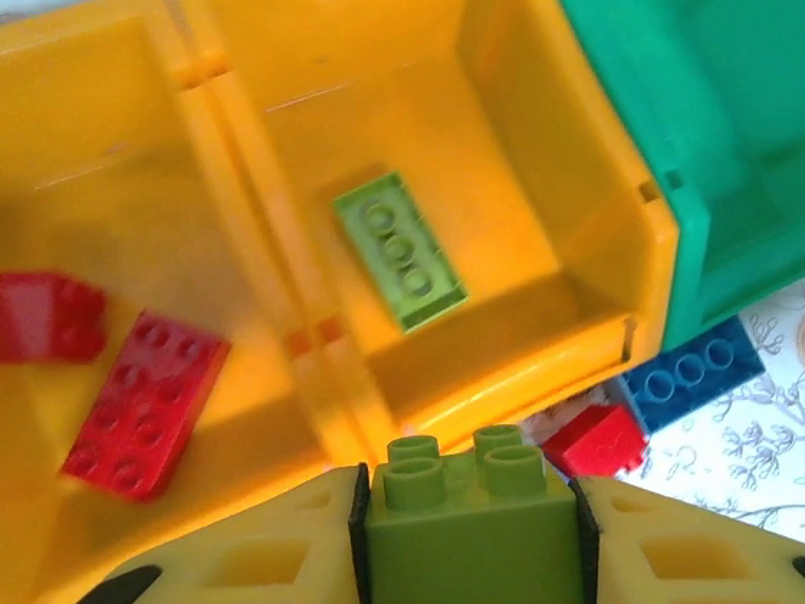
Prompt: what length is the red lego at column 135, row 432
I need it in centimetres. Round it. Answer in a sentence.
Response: At full length, the red lego at column 135, row 432 measures close to 6 centimetres.

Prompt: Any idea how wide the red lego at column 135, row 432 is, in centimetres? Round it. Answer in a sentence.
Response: A grasp on the red lego at column 135, row 432 requires a jaw opening of about 3 centimetres.

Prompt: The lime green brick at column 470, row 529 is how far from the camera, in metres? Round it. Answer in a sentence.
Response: Looking through the camera, the lime green brick at column 470, row 529 is about 0.08 metres away.

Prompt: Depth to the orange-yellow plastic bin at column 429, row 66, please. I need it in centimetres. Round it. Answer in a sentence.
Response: The orange-yellow plastic bin at column 429, row 66 is at a depth of 26 centimetres.

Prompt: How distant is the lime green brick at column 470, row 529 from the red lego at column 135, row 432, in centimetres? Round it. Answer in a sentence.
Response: A straight line from the red lego at column 135, row 432 to the lime green brick at column 470, row 529 would be 17 centimetres long.

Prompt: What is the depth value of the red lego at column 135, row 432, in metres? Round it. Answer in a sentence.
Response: The distance from the camera to the red lego at column 135, row 432 is 0.20 metres.

